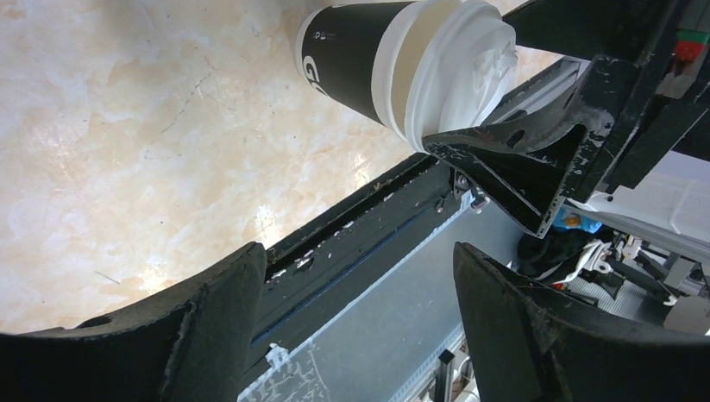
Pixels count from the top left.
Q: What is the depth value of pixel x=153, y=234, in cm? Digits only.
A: 26
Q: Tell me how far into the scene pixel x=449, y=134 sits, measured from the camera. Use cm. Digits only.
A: 19
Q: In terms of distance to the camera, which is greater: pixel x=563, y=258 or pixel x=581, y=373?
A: pixel x=563, y=258
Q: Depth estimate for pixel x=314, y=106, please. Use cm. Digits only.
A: 31
